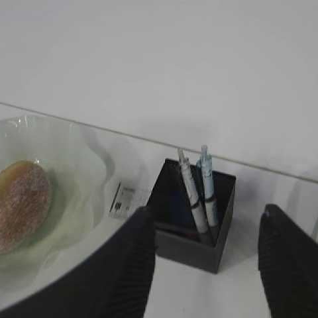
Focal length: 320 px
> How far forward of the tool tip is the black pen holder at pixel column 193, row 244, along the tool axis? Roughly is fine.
About 12 centimetres.
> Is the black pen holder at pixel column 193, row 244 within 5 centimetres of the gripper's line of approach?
no
